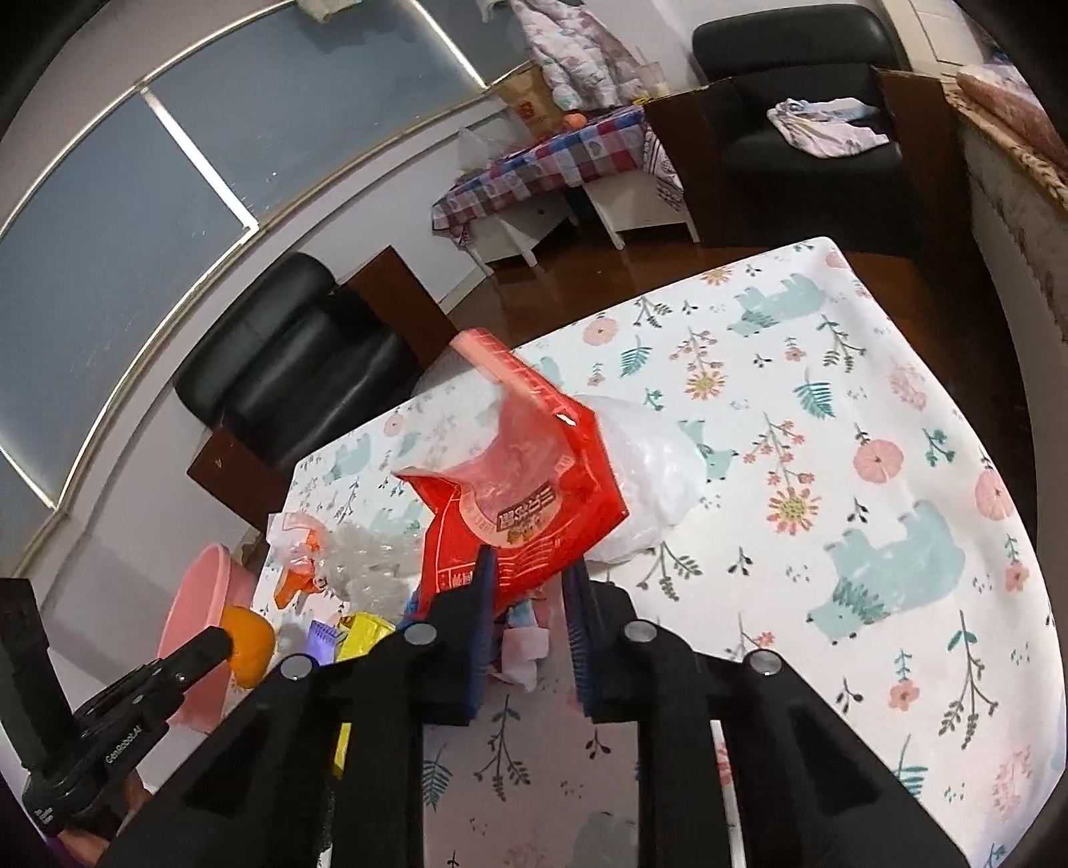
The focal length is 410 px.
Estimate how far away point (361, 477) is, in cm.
32.2
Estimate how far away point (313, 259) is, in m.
1.371
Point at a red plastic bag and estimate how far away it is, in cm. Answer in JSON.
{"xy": [532, 486], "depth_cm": 13.3}
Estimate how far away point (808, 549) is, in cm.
12.1
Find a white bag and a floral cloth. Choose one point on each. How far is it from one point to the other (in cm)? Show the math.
White bag: at (658, 468), depth ≈ 14.6 cm
Floral cloth: at (854, 537), depth ≈ 11.2 cm
Gap in the image plane ≈ 7.4 cm
Depth gap = 14.6 - 11.2 = 3.4 cm
Total distance = √(gap in the image plane² + depth gap²) = √(7.4² + 3.4²) = 8.1 cm
